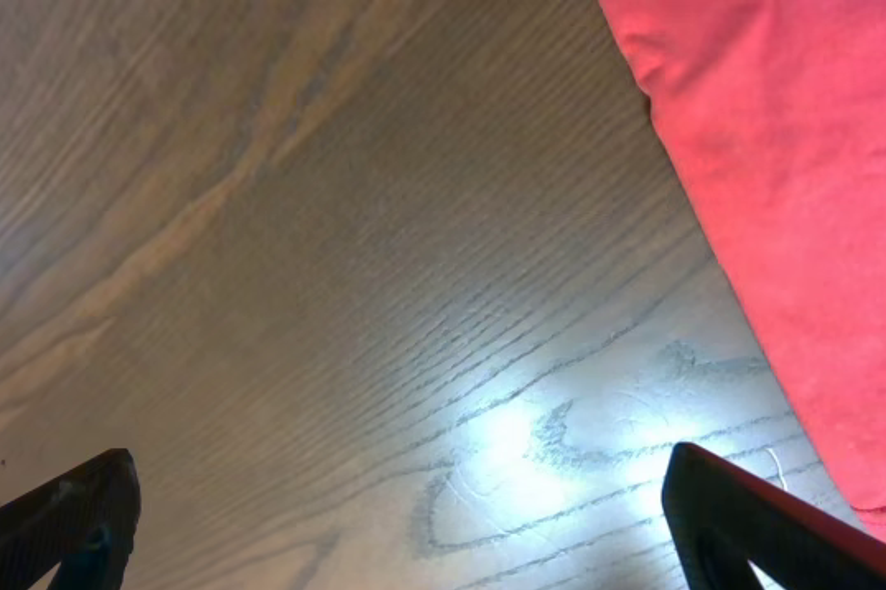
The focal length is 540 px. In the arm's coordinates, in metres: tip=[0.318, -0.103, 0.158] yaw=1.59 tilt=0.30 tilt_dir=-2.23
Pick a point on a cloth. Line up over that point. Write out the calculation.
Cloth: at (784, 81)
Spot straight below the gripper: (481, 284)
Error right in the picture ~ 0.111 m
Error up in the picture ~ 0.087 m
Picture right, in the arm's axes = (cos(yaw), sin(yaw)) = (cos(1.59), sin(1.59)) = (-0.019, 1.000)
Picture up, in the arm's axes = (-sin(yaw), cos(yaw)) = (-1.000, -0.019)
Move = error right * picture right + error up * picture up = 0.111 * (-0.019, 1.000) + 0.087 * (-1.000, -0.019) = (-0.089, 0.109) m
New position = tip + move = (0.318, -0.103) + (-0.089, 0.109) = (0.229, 0.006) m
Length of the move = sqrt((-0.089)**2 + 0.109**2) = 0.141 m
Lined up before the move (within 0.02 m)? 0.141 >= 0.02, so no
